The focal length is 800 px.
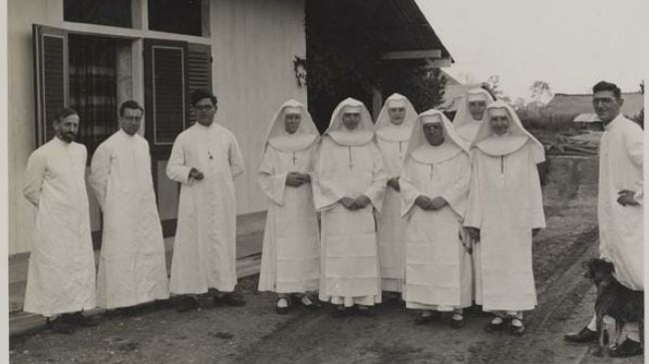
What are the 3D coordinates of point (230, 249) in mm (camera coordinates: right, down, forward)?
(-802, 571, 6762)

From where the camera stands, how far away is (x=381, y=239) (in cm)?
669

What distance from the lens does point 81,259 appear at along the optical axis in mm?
5853

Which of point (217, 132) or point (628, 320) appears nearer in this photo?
point (628, 320)

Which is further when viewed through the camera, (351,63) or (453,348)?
(351,63)

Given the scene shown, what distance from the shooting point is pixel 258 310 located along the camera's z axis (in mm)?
6570

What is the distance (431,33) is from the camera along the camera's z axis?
13984mm

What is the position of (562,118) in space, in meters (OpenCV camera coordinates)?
(7.77, -2.07, 25.99)

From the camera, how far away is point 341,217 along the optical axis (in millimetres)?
6312

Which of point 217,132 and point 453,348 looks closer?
point 453,348

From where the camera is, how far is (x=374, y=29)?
1413cm

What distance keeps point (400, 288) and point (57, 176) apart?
285 cm

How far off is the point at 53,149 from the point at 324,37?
8.03m

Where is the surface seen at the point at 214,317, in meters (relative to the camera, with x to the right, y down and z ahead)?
(-0.88, 1.08, 6.32)

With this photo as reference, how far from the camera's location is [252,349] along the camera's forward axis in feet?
17.9

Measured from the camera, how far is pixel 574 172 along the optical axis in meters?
18.3

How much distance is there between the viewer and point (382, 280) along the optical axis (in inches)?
263

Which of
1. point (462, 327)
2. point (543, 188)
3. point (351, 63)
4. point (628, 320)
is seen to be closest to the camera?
point (628, 320)

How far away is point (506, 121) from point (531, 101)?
20.9m

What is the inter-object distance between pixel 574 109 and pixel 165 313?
2383 centimetres

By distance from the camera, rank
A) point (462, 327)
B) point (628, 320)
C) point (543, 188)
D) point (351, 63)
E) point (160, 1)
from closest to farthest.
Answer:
point (628, 320)
point (462, 327)
point (160, 1)
point (351, 63)
point (543, 188)

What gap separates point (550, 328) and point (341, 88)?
840 centimetres

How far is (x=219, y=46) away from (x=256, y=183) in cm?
201
